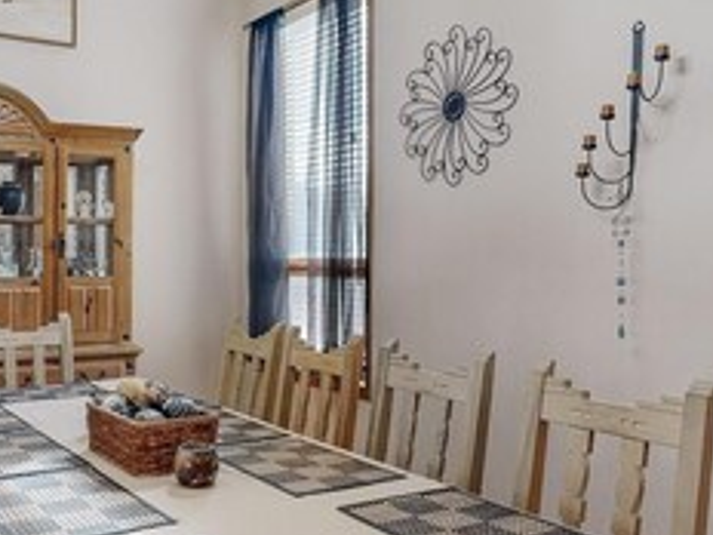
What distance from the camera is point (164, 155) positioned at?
4621 mm

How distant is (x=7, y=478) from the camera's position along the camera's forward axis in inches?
70.4

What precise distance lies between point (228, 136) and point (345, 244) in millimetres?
1299

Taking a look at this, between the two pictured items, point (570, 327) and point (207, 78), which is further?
point (207, 78)

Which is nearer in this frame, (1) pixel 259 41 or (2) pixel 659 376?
(2) pixel 659 376

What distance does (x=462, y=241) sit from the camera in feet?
11.1

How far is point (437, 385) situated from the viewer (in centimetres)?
224

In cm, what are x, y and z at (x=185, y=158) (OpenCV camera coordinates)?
(-98, -62, 469)

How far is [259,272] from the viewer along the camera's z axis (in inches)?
176

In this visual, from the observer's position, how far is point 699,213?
2549 millimetres

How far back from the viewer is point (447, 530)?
1.59 m

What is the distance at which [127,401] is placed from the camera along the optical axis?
2.06 m

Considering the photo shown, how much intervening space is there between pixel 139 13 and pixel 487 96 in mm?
2240

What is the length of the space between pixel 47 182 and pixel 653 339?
272 centimetres

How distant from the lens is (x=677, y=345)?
2.61m

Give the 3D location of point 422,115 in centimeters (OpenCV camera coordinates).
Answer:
(26, -64, 359)

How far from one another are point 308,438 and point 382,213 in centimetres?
165

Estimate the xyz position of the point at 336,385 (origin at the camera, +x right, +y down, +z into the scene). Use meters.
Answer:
(-0.07, 0.34, 2.43)

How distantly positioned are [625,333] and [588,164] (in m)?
0.56

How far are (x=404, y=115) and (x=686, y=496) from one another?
2.36m

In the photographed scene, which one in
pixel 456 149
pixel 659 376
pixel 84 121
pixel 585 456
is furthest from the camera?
pixel 84 121

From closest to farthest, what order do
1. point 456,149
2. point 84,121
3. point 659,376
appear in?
1. point 659,376
2. point 456,149
3. point 84,121
